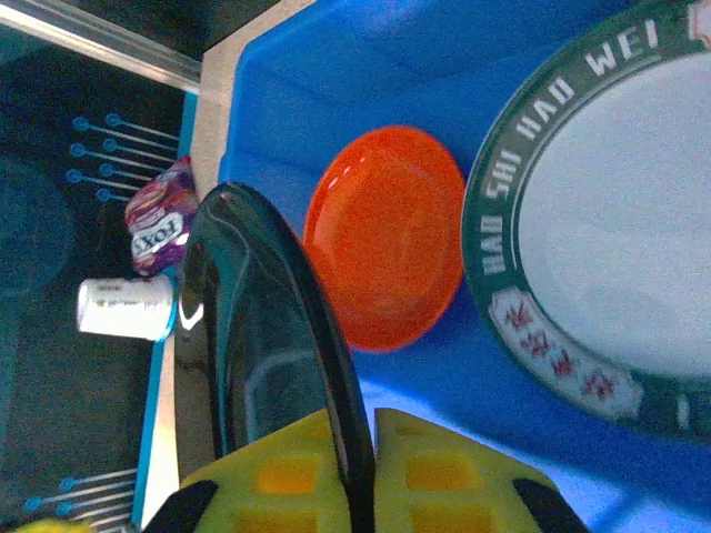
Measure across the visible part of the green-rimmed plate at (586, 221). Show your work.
Physical size ≈ 16.9 cm
Edge pixels: (586, 33), (586, 409)
Size in the image = 409 - 33 = 376 px
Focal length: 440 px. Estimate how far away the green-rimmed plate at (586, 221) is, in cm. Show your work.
Distance = focal length * physical size / size in the image = 440 * 16.9 / 376 = 19.8 cm
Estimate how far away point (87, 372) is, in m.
0.638
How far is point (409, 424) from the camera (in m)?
0.081
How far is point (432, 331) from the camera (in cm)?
27.5
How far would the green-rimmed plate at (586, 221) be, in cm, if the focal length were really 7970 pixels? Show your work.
Distance = focal length * physical size / size in the image = 7970 * 16.9 / 376 = 358.2 cm
